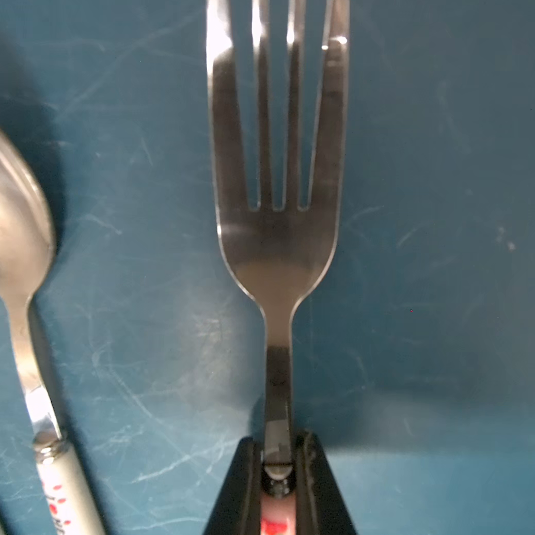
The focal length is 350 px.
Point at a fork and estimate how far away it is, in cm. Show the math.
Pixel: (278, 242)
Edge pixels: (217, 226), (337, 226)
Apparent size = 337 - 217 = 120 px
Real size ≈ 2.7 cm
Distance from the camera = focal length · real size / apparent size = 350 · 2.7 / 120 = 7.9 cm
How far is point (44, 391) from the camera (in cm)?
10.2
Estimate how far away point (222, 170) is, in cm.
7.6
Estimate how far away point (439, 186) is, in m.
0.076
